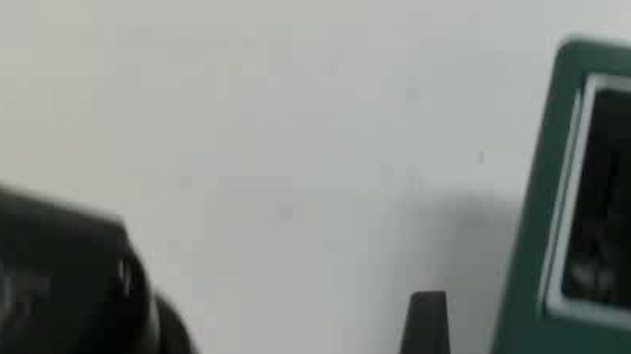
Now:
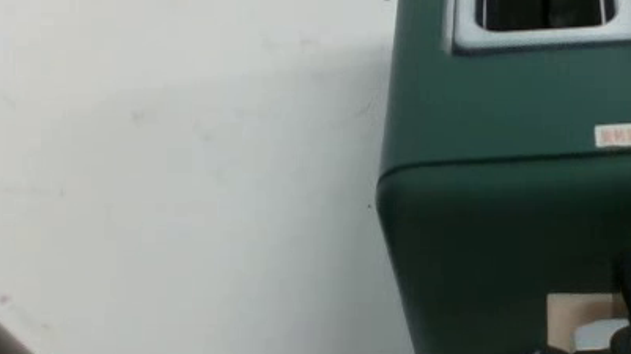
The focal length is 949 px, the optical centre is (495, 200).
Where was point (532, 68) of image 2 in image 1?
[588, 337]
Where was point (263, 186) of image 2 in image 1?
[362, 293]
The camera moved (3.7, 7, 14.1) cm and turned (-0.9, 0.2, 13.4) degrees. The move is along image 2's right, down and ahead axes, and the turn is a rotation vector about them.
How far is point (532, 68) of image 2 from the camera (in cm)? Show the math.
In image 1: (588, 337)
Lens distortion: small
Without the rotation = (588, 337) rotated by (0.9, -0.2, -13.4) degrees = (612, 297)
Parallax in y = 297 - 68 = 229 px
Pixels from centre = 297 - 200 = 97 px
Depth = (focal length * move down - pixels from centre * move ahead) / parallax = (949 * 7 - 97 * 14.1) / 229 = (6643 - 1367.7) / 229 = 5275.3 / 229 = 23.0 cm
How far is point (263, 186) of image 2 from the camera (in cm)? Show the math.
In image 1: (362, 293)
Lens distortion: small
Without the rotation = (362, 293) rotated by (0.9, -0.2, -13.4) degrees = (382, 307)
Parallax in y = 307 - 186 = 121 px
Pixels from centre = 307 - 200 = 107 px
Depth = (focal length * move down - pixels from centre * move ahead) / parallax = (949 * 7 - 107 * 14.1) / 121 = (6643 - 1508.7) / 121 = 5134.3 / 121 = 42.4 cm
